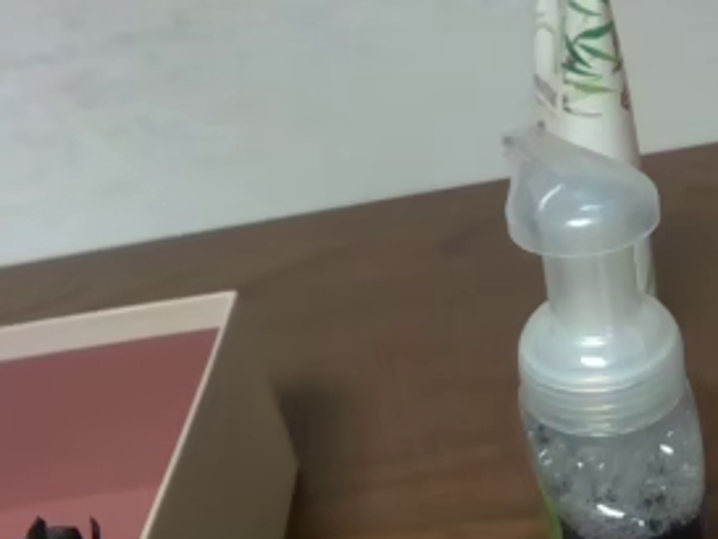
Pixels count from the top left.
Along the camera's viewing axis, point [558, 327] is 19.4 centimetres out.
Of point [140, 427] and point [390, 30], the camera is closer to point [140, 427].
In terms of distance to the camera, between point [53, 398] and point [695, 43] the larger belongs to point [695, 43].
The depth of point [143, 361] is 35.6 centimetres.
